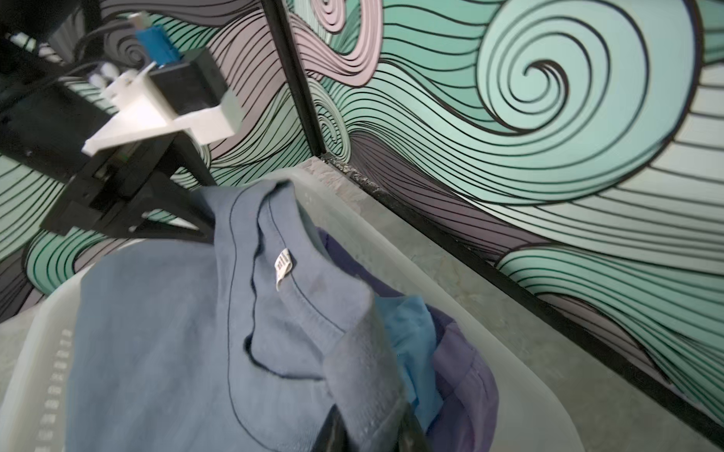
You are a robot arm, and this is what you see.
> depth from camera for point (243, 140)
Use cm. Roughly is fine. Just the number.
50
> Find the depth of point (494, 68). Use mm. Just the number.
224
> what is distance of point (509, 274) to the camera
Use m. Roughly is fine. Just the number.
0.34
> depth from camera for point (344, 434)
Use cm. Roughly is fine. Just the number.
7
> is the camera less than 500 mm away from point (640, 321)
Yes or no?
Yes.
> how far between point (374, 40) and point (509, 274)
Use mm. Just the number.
322
